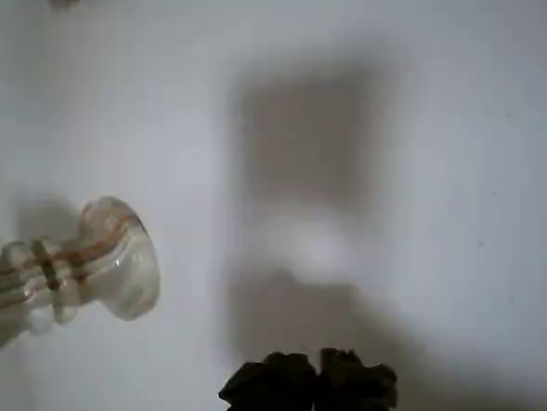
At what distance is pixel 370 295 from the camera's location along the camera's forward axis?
0.408 feet

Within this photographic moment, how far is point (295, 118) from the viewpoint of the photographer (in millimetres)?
125

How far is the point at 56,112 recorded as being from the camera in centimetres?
21.5

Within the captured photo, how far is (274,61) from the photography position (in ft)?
0.410

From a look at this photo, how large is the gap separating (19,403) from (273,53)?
48.0cm

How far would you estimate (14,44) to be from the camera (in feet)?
0.742

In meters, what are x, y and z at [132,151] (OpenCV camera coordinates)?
(-0.081, -0.031, 0.181)

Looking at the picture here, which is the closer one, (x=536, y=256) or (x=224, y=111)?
(x=536, y=256)

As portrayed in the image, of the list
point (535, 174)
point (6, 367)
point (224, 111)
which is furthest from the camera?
point (6, 367)

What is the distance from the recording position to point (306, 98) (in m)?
0.121

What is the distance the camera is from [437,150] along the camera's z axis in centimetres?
10.4

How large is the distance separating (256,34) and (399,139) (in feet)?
0.216

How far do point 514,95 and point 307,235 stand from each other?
0.075 meters

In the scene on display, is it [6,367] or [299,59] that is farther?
[6,367]

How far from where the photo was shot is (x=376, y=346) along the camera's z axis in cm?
12.7

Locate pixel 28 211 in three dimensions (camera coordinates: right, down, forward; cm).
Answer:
(-22.4, 0.5, 27.6)

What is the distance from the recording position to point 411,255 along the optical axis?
0.373 ft

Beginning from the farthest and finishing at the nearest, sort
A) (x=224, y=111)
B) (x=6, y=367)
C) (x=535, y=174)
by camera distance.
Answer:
(x=6, y=367) → (x=224, y=111) → (x=535, y=174)

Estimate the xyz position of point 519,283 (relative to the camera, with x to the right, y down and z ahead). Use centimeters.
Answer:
(7.1, 2.3, 10.0)

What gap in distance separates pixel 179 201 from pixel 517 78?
0.140 m

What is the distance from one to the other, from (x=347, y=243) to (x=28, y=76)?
254mm

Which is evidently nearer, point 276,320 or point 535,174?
point 535,174
